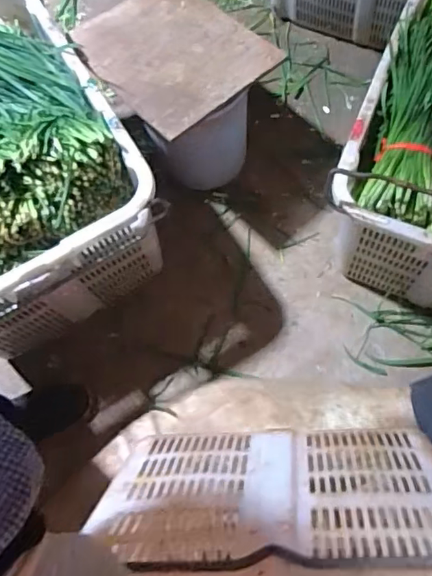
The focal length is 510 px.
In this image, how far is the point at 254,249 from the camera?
1.245 metres

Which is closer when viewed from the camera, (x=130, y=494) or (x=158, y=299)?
(x=130, y=494)

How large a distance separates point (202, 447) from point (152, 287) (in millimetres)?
563

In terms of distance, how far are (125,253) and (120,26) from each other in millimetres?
533

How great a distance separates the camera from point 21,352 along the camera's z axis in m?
1.179

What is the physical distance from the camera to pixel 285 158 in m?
1.299

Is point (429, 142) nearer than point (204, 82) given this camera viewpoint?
Yes

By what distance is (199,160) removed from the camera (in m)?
1.197

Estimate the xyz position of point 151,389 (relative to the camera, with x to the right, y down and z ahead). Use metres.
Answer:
(-0.131, 0.206, 1.164)

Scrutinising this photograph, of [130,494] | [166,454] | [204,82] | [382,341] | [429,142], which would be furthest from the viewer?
[382,341]

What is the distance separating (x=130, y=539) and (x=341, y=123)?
1.119 meters

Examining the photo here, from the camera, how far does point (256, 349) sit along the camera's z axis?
3.881 feet

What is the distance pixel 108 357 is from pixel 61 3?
1148 mm

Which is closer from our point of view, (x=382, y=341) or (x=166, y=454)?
(x=166, y=454)

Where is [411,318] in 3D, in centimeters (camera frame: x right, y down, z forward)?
(44.5, 6.3, 114.9)

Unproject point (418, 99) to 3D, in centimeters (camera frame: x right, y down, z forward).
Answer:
(37.4, -34.7, 87.3)

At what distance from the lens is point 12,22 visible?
1131 mm

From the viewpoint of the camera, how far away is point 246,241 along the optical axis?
49.14 inches

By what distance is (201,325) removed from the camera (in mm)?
1180

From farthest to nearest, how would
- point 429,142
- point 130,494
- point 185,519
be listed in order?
point 429,142, point 130,494, point 185,519

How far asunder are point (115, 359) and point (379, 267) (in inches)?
23.85

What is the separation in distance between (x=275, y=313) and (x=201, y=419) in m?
0.357

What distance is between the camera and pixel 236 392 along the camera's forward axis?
0.938 metres
